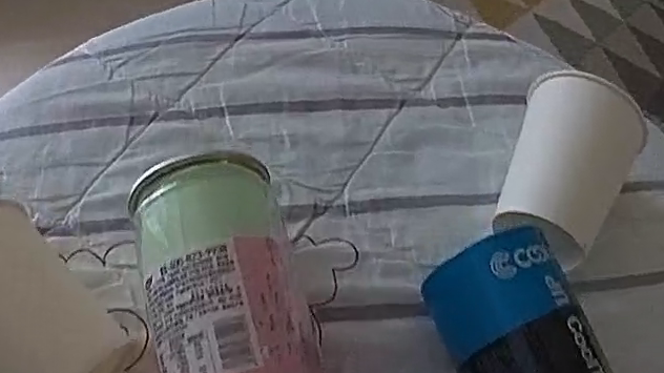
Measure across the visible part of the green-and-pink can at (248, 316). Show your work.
Physical size ≈ 6.1 cm
Edges: (152, 337), (305, 304)
Size in pixels = √((305 - 152)² + (337 - 304)²) = 157 px
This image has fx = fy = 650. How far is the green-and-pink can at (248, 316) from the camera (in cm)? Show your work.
Distance = focal length × physical size / size in pixels = 650 × 6.1 / 157 = 25.3 cm
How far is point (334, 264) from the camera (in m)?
0.318
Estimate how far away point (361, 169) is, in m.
0.343
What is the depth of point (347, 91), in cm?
36.4
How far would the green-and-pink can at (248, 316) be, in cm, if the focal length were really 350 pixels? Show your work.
Distance = focal length × physical size / size in pixels = 350 × 6.1 / 157 = 13.6 cm
